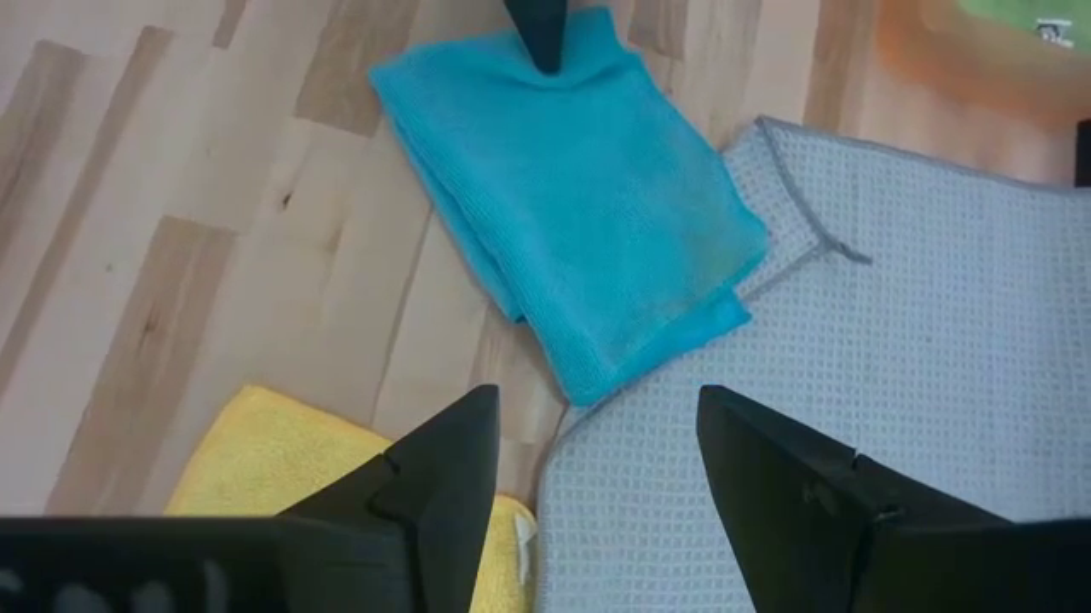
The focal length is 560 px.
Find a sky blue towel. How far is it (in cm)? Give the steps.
Pixel: (607, 232)
Endpoints: (482, 37), (683, 349)
Apparent span = √((683 - 482)² + (349 - 37)²) = 371 px
Real span ≈ 22.0 cm
Distance = focal length · real span / apparent span = 560 · 22.0 / 371 = 33.2 cm
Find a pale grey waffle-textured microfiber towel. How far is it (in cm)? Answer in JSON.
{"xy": [917, 349], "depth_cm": 36.0}
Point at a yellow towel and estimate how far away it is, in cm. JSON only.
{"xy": [278, 448], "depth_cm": 27.6}
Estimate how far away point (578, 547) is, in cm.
29.4
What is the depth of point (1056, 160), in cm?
41.1
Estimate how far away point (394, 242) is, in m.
0.31
